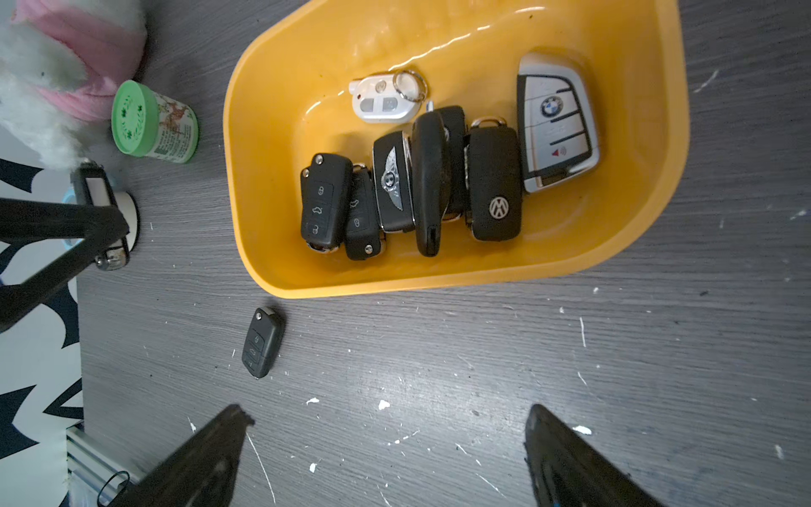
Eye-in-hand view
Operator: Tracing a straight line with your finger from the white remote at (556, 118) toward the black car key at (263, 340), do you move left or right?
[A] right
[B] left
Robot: B
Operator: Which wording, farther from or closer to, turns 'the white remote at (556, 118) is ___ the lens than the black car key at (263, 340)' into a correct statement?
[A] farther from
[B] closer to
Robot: B
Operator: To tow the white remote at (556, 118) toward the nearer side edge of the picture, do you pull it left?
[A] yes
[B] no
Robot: B
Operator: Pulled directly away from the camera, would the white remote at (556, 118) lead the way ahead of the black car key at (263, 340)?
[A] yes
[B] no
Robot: B
